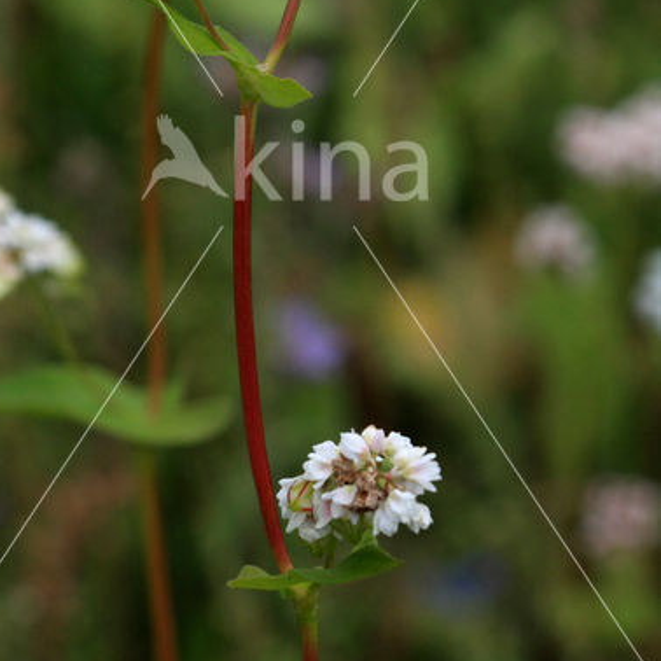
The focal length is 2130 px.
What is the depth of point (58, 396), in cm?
31.9
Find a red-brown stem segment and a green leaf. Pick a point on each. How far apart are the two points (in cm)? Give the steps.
Red-brown stem segment: pixel (250, 336), depth ≈ 25.1 cm
Green leaf: pixel (233, 55), depth ≈ 24.3 cm
Difference in the image plane ≈ 3.3 cm
Depth difference = 25.1 − 24.3 = 0.8 cm
Straight-line distance = √(difference in the image plane² + depth difference²) = √(3.3² + 0.8²) = 3.4 cm
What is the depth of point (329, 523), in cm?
24.2
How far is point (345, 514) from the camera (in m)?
0.237
